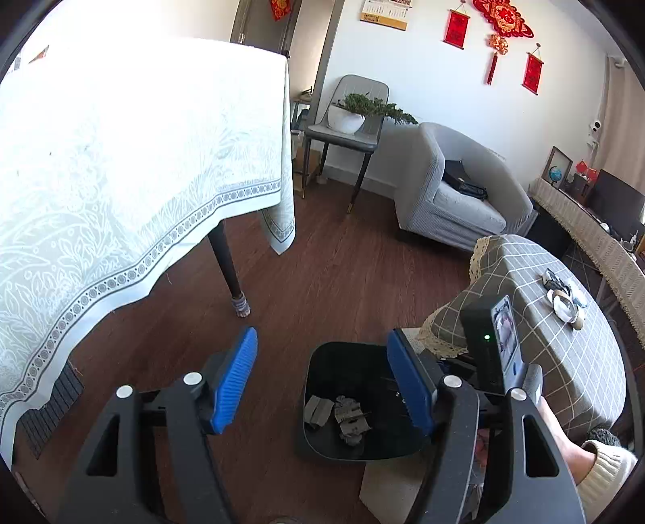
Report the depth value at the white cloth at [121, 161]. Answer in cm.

Approximately 15.7 cm.

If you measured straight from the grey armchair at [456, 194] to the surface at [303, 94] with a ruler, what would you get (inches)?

Approximately 112.6 in.

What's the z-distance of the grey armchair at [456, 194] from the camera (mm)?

Approximately 1084 mm.

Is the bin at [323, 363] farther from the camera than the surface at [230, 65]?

Yes.

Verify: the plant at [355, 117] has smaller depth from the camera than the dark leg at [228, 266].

No.

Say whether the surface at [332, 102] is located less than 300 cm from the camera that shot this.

Yes.

